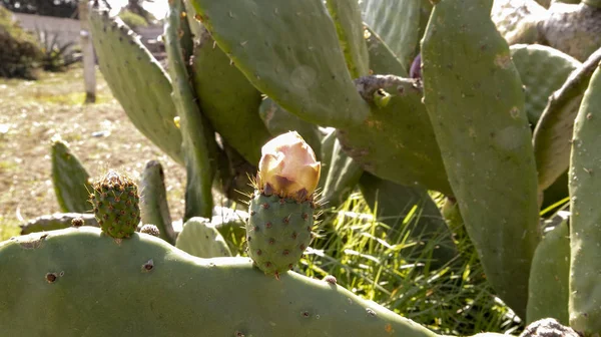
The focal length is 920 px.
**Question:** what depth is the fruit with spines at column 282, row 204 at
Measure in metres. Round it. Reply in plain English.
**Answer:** The distance between the lens and the fruit with spines at column 282, row 204 is 0.60 metres.

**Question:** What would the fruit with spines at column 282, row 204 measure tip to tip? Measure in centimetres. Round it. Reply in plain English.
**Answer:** The real-world length of the fruit with spines at column 282, row 204 comes to approximately 9 centimetres.

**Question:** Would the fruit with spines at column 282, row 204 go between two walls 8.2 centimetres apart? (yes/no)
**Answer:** Yes.

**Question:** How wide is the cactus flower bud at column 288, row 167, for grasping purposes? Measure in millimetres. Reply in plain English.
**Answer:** To grasp the cactus flower bud at column 288, row 167, the gripper must open about 38 millimetres.

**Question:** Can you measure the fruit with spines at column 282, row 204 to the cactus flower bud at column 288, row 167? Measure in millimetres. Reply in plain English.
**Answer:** In the real scene, the fruit with spines at column 282, row 204 and the cactus flower bud at column 288, row 167 are separated by 25 millimetres, point to point.

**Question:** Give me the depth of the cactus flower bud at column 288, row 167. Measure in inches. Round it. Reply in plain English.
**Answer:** Along the camera's viewing axis, the cactus flower bud at column 288, row 167 is 23 inches out.

